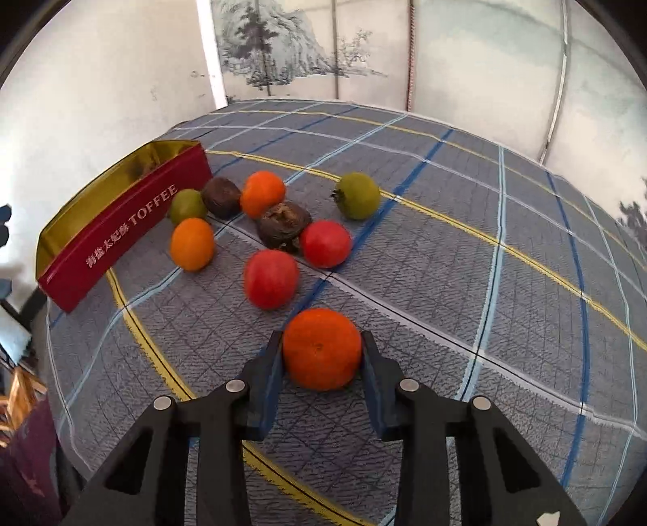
Q1. If I drew a straight line from the toffee tin at (117, 233) to the spot at (514, 325), how long would it be? Answer in mm. Tell me briefly.
A1. Close to 332 millimetres.

Q2. Which is farther out, the toffee tin at (117, 233) or the round orange fruit at (322, 348)? Answer in a sentence.
A2. The toffee tin is more distant.

Q3. Estimate the distance from the camera to the desk at (445, 251). Answer in mm. Tell me briefly.
A3. 169 millimetres or so.

Q4. What is the depth value of the green fruit at (187, 206)? Answer in mm. Answer in a sentence.
A4. It's about 180 millimetres away.

Q5. farther from camera: the spot at (344, 344) than the wrinkled dark brown fruit at (283, 226)?
A5. no

Q6. The spot at (340, 136) farther than the spot at (413, 187) by? Answer in mm. Answer in a sentence.
A6. It's 96 millimetres deeper.

